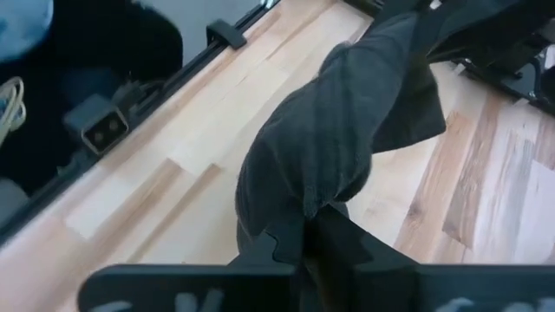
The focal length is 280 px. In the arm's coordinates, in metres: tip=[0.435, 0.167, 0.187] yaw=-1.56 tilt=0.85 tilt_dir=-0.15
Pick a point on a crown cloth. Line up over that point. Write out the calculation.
Crown cloth: at (337, 148)
Spot straight below the gripper: (305, 205)
Offset right in the image: about 0.006 m
Offset up in the image: about 0.014 m
Image right, in the arm's axes = (cos(yaw), sin(yaw)) = (cos(-1.56), sin(-1.56)) = (0.011, -1.000)
Image up, in the arm's axes = (-sin(yaw), cos(yaw)) = (1.000, 0.011)
Move = offset right * image right + offset up * image up = 0.006 * (0.011, -1.000) + 0.014 * (1.000, 0.011) = (0.014, -0.006) m
New position = tip + move = (0.435, 0.167) + (0.014, -0.006) = (0.449, 0.161) m
Distance to move = sqrt(0.014^2 + (-0.006)^2) = 0.015 m
Lined up already (within 0.02 m)? 0.015 < 0.02, so yes
